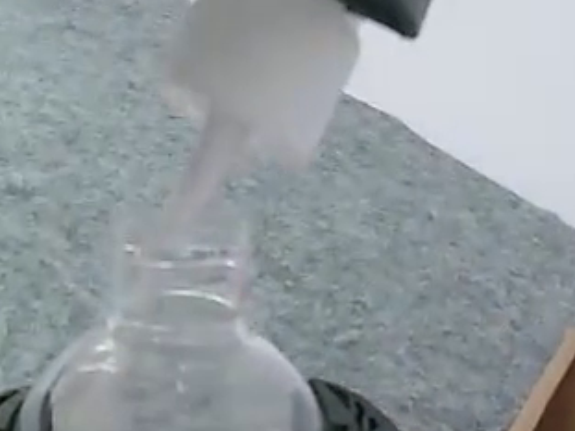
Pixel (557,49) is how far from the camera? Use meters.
0.449 meters.

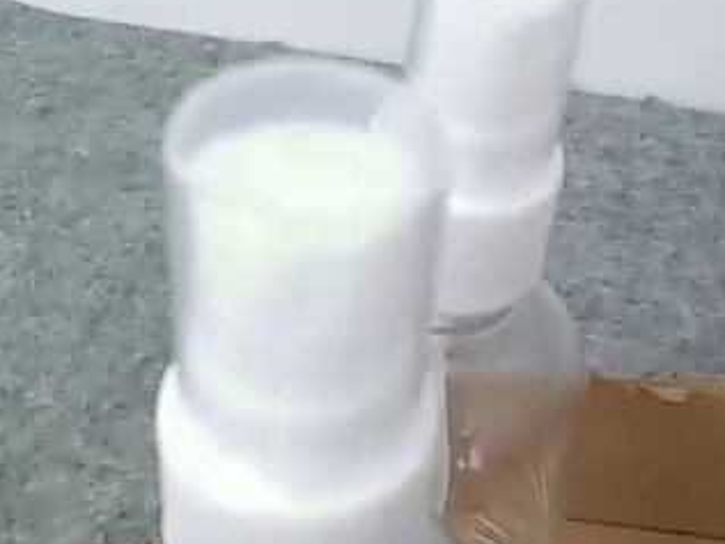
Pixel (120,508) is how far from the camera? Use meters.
0.260 meters.

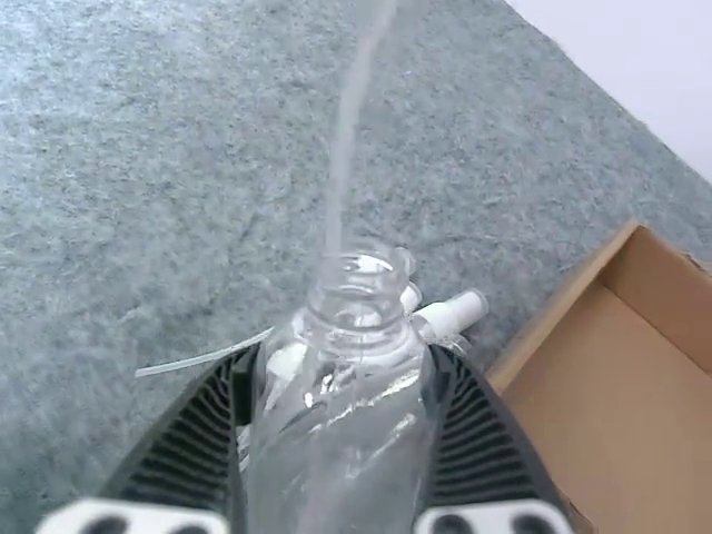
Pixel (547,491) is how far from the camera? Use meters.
0.082 meters.

